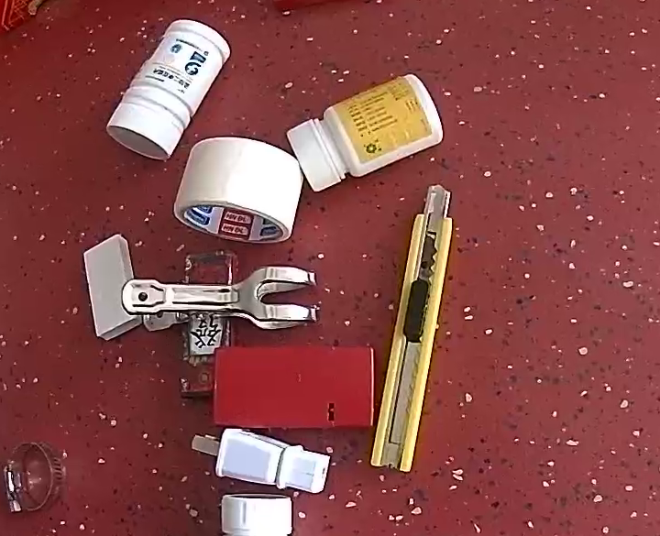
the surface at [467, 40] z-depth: 281 millimetres
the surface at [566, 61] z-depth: 265 millimetres
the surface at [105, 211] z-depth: 300 millimetres
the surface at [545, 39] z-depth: 272 millimetres
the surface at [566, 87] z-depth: 261 millimetres
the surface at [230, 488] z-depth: 239 millimetres
